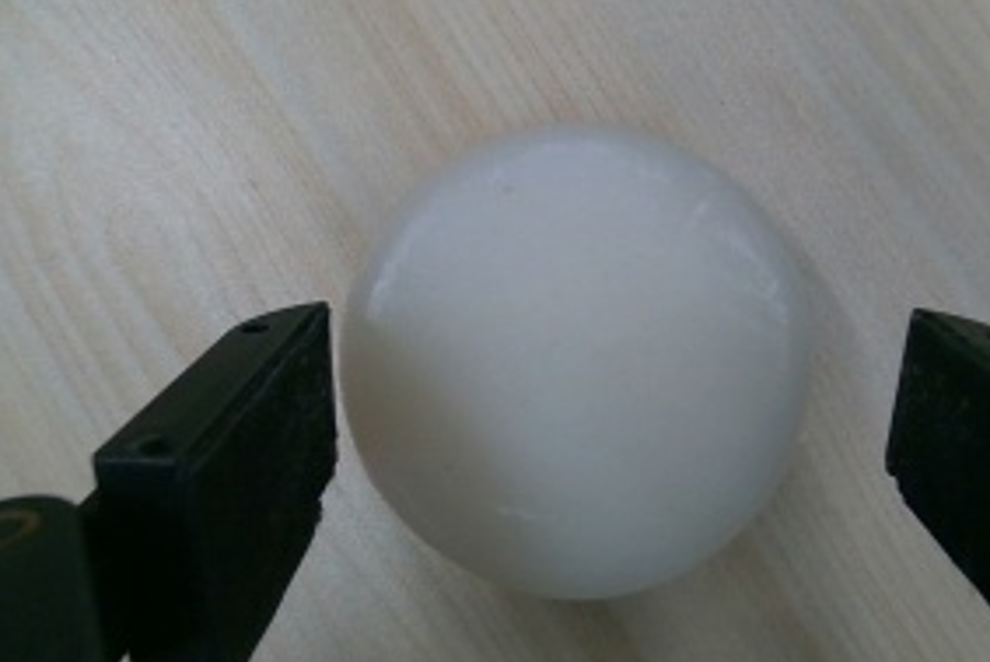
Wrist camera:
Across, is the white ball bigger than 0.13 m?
No.
